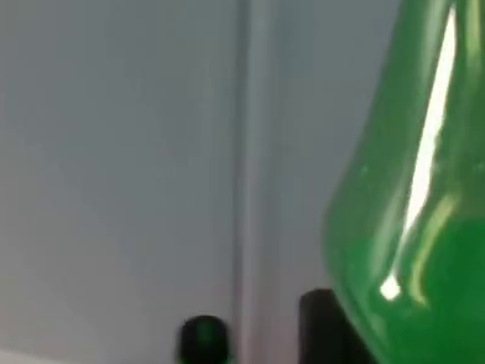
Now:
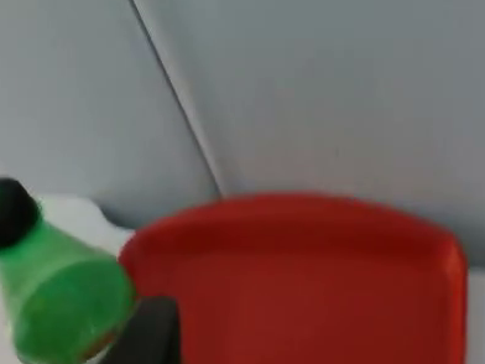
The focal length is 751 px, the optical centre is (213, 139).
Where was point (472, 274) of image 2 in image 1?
out of view
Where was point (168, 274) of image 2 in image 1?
out of view
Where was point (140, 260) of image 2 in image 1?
out of view
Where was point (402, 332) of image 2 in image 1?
out of view
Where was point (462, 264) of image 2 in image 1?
out of view
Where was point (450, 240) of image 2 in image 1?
out of view
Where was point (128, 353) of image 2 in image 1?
on the gripper
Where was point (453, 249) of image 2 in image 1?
out of view
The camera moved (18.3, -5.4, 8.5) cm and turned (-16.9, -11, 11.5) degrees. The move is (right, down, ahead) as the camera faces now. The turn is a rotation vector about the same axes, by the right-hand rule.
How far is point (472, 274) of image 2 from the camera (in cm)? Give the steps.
Same point in image 1: out of view, so can't triangulate
Depth by eye ≈ 51.2 cm
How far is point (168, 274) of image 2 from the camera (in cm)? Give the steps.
Same point in image 1: out of view, so can't triangulate
Depth by eye ≈ 57.7 cm
